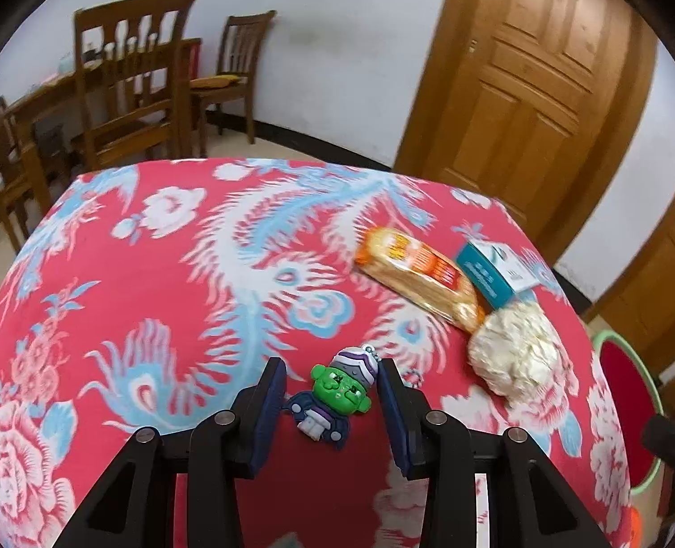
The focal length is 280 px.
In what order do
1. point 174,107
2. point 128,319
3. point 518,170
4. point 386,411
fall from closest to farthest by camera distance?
point 386,411
point 128,319
point 174,107
point 518,170

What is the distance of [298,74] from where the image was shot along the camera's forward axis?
1.278m

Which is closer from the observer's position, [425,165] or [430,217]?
[430,217]

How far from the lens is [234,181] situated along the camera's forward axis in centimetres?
23.8

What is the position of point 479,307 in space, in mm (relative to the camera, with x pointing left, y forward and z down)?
(-96, 168, 21)

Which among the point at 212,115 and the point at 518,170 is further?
the point at 212,115

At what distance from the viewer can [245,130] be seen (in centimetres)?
168.6

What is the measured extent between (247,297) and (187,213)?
10.2 cm

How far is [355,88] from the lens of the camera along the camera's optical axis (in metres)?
1.198

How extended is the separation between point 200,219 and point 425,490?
22.9 centimetres

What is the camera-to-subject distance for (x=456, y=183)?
1402 millimetres

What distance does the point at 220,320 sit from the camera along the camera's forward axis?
5.54 inches

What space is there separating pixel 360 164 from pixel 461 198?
125.1cm

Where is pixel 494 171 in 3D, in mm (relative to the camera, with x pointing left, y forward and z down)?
(-835, 1237, -565)

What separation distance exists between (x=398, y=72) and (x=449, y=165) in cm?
58.8

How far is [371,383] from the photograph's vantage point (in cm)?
11.8

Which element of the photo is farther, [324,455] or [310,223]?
[310,223]

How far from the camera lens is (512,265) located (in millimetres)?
185

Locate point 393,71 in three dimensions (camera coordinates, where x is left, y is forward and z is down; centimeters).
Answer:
(-26.9, 104.4, -98.1)

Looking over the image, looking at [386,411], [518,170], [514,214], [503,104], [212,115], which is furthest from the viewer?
[212,115]

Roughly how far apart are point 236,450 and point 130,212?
0.222m

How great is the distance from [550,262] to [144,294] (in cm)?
153.1

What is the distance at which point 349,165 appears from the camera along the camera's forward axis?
148.7cm
